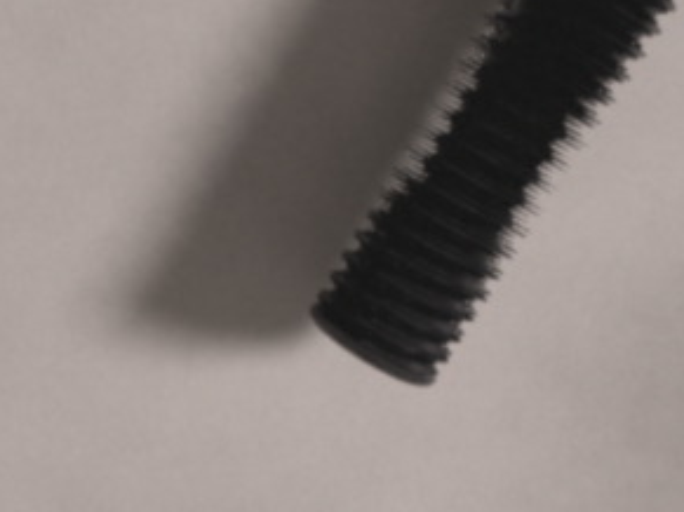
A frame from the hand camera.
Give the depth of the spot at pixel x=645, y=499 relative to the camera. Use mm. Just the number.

184

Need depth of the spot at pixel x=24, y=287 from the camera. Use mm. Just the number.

154

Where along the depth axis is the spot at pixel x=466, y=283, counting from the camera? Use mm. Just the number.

144

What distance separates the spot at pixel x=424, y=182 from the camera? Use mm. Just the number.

139

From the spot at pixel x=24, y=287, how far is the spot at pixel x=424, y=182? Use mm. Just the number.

59

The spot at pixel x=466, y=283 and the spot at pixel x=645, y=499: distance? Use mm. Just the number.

62

